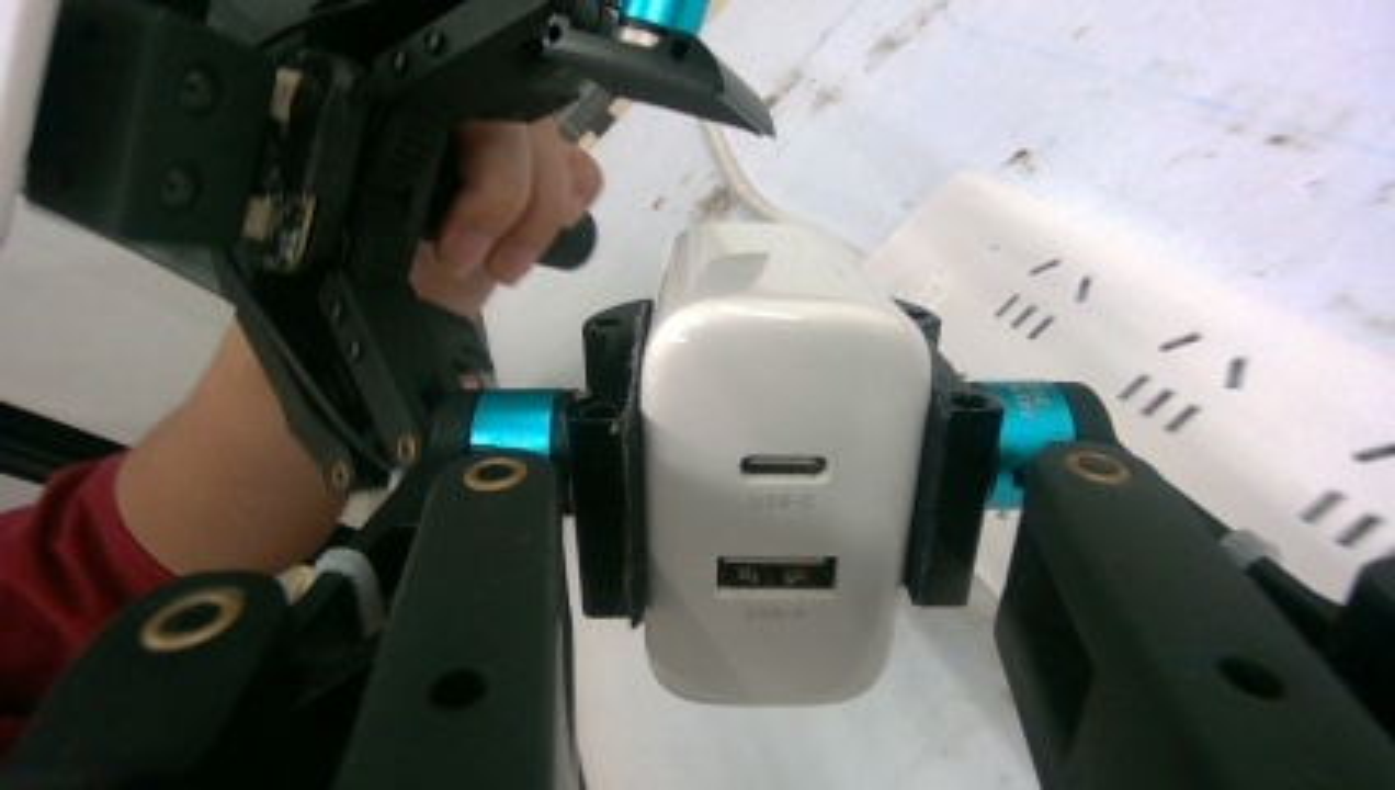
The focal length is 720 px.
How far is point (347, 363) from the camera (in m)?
0.163
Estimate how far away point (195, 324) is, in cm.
200.5
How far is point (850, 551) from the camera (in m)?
0.090
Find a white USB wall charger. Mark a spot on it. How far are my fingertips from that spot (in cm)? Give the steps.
Where the fingertips would meet: at (752, 449), depth ~ 11.2 cm
White USB wall charger: at (784, 478), depth ~ 8.8 cm
Forward = object depth - fingertip depth = 8.8 - 11.2 = -2.4 cm
Right of the fingertips ~ 0.2 cm
Down from the fingertips ~ 0.2 cm
Straight-line distance = sqrt(forward**2 + right**2 + down**2) = sqrt((-2.4)**2 + 0.2**2 + 0.2**2) = 2.4 cm
